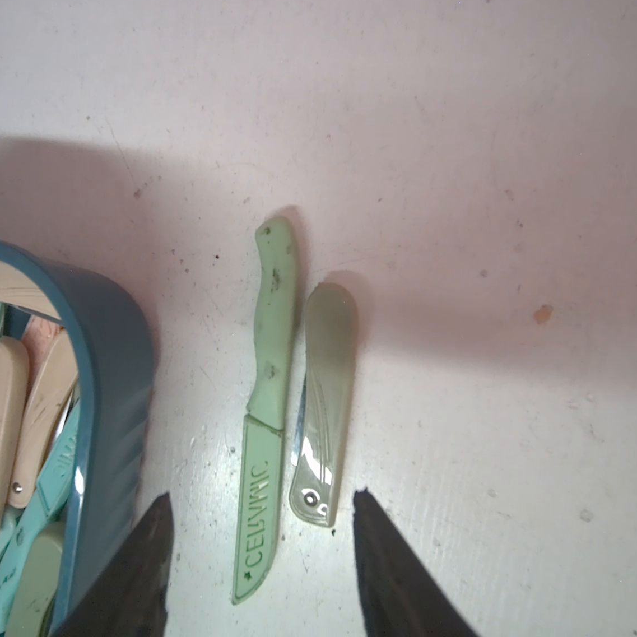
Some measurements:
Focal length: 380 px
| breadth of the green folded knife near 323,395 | 0.021 metres |
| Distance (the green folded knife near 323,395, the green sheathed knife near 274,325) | 0.035 metres |
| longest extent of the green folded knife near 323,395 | 0.100 metres |
